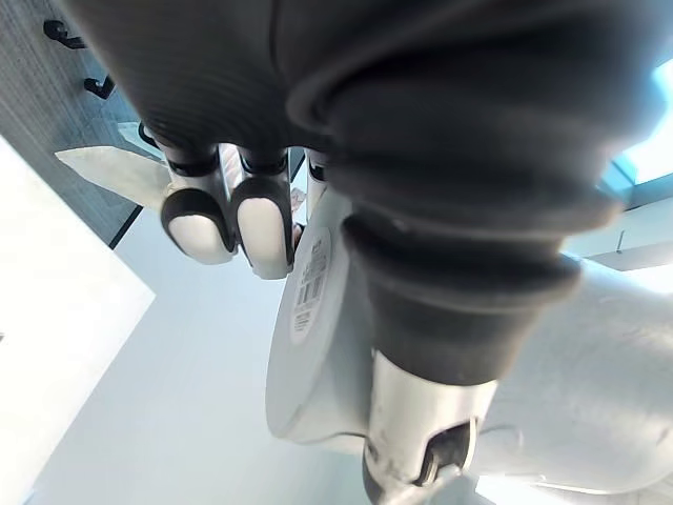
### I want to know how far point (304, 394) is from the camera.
9.0 centimetres

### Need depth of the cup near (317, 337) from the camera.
8.9 centimetres

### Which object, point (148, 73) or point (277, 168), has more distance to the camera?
Point (277, 168)

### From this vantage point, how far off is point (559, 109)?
5.2 centimetres

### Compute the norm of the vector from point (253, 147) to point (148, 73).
2.5 centimetres

